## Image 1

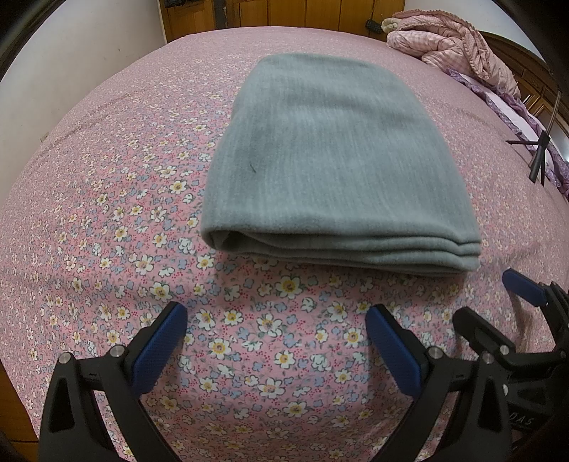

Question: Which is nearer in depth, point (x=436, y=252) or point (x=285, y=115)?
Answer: Point (x=436, y=252)

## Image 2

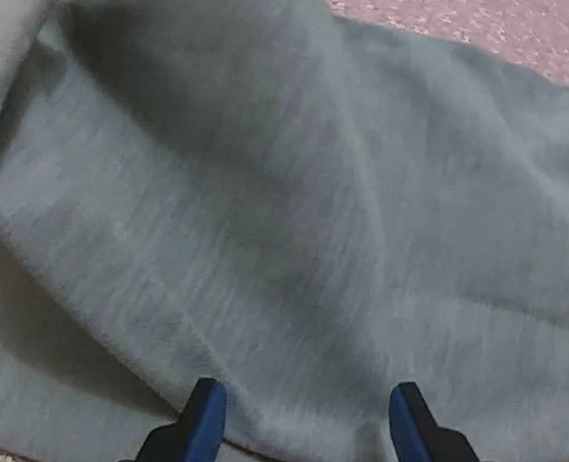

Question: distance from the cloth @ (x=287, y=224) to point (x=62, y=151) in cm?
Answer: 7.4 cm

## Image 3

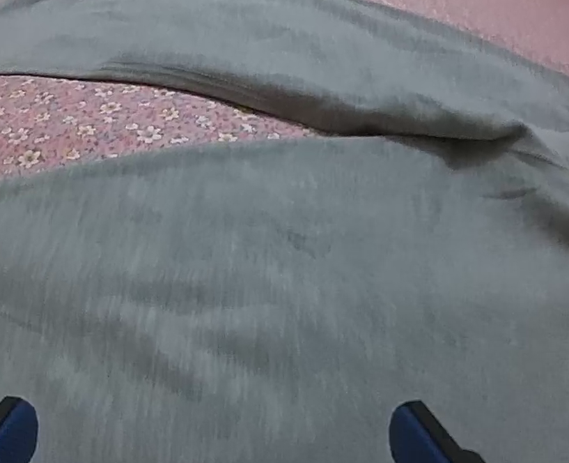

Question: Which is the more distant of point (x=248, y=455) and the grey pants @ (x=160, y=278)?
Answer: The grey pants @ (x=160, y=278)

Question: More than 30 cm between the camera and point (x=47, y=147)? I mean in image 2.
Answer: No

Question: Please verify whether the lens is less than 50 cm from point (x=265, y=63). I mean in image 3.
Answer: Yes

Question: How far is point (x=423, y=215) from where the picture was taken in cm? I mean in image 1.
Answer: 9.9 cm

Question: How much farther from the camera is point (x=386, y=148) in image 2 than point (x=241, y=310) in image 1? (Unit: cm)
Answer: 3.6 cm

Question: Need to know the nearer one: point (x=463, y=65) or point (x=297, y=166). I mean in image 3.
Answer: Point (x=297, y=166)

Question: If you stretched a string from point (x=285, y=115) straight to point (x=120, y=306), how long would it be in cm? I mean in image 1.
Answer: 16.0 cm

